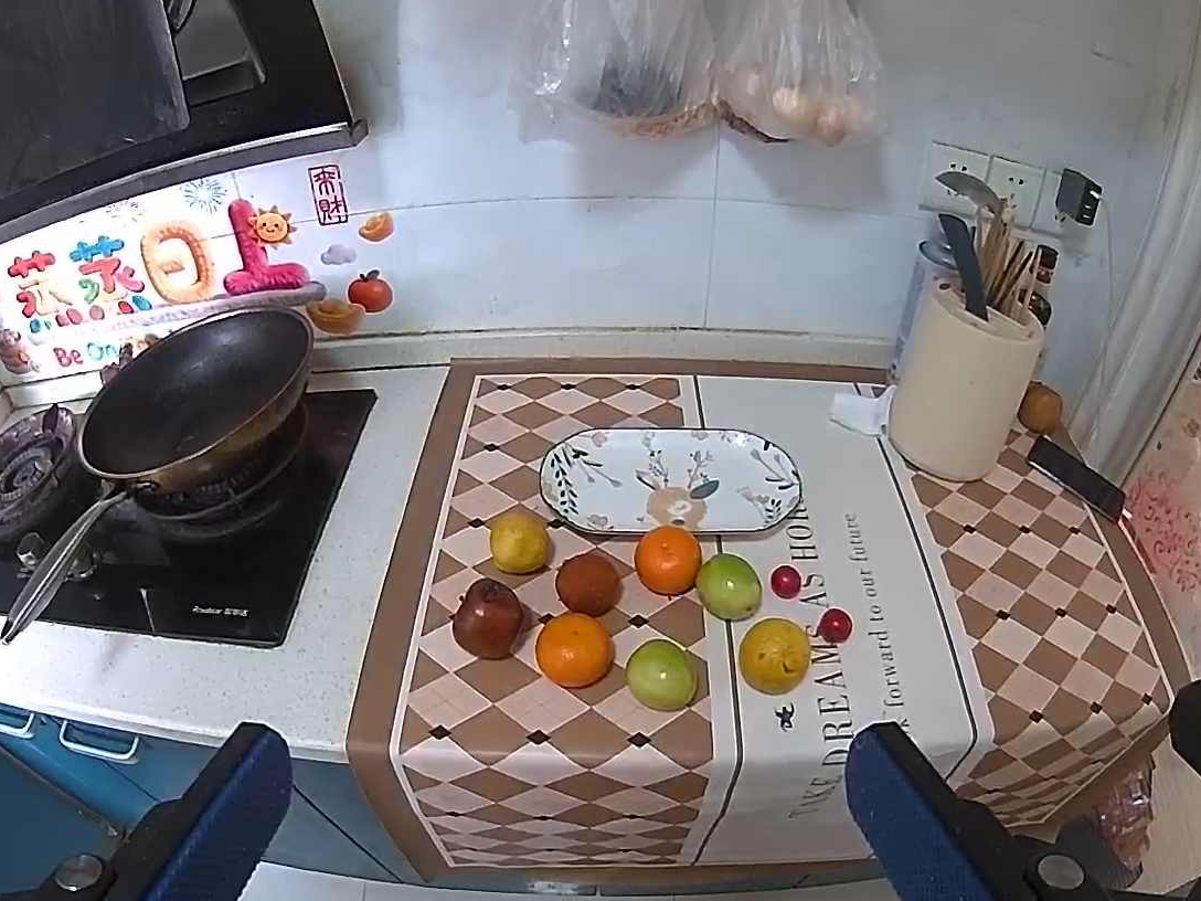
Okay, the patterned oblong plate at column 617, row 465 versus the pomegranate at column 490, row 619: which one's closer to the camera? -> Should be the pomegranate.
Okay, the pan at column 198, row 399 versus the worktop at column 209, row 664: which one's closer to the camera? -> Should be the worktop.
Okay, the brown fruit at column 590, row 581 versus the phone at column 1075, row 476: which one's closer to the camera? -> Should be the brown fruit.
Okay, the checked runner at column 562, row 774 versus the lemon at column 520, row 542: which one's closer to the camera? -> Should be the checked runner.
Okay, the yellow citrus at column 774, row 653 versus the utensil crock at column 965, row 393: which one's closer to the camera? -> Should be the yellow citrus.
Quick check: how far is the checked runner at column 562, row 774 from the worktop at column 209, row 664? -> Close to 14.3 in.
